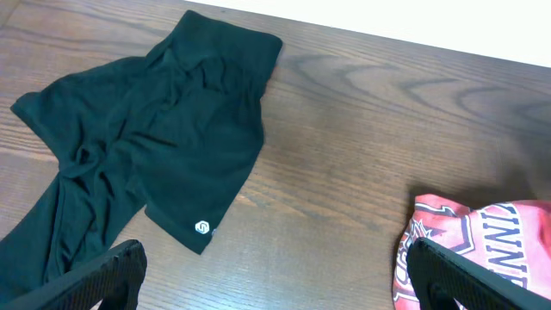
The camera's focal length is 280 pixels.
Find the depth of the red cloth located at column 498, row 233. Round it.
=> 33 cm.
left/right distance from the fingertips to the small white logo located at column 201, row 226
Round it.
=> I'd say 10 cm left.
After going 16 cm forward, am I still short of the small white logo located at column 201, row 226?
=> yes
The red cloth sideways from the fingers: how far? Round it.
=> Something like 26 cm right.
